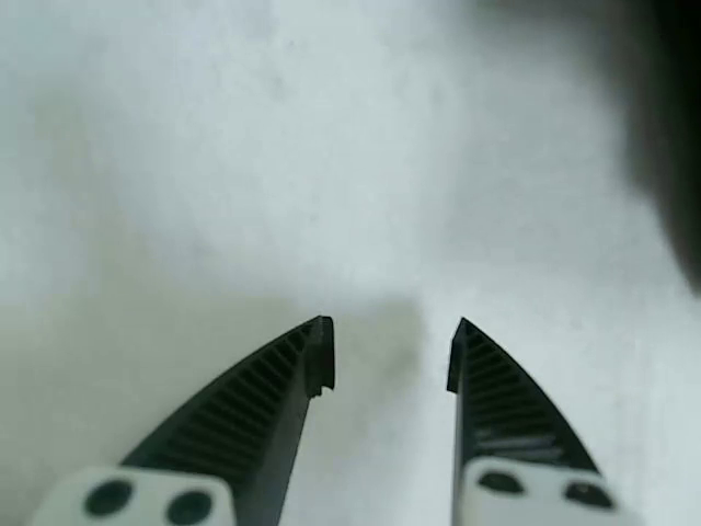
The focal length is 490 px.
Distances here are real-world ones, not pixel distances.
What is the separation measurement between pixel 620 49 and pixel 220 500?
15.8 centimetres

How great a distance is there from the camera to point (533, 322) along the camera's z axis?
0.139m

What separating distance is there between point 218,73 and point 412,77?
56mm

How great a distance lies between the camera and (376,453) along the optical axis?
13.4 centimetres

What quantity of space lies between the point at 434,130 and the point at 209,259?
2.91 inches

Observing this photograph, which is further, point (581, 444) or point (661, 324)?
point (661, 324)

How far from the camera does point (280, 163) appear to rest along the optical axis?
142mm

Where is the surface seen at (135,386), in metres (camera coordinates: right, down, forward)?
(-0.061, 0.033, 0.134)

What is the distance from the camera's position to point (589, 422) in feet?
0.450

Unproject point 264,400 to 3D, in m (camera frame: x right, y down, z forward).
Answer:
(-0.019, 0.027, 0.099)

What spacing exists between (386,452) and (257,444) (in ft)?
0.184

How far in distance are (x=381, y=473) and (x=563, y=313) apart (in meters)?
0.067

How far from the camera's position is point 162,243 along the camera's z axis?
138 millimetres

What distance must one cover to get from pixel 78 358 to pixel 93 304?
0.015 metres

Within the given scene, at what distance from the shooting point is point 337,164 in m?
0.142

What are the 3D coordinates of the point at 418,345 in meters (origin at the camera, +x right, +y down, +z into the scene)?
(0.016, 0.023, 0.137)

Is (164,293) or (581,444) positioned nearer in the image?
(581,444)

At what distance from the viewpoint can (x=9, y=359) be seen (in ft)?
0.440

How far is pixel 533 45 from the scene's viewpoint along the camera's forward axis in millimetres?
147

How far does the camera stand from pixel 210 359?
0.135 m
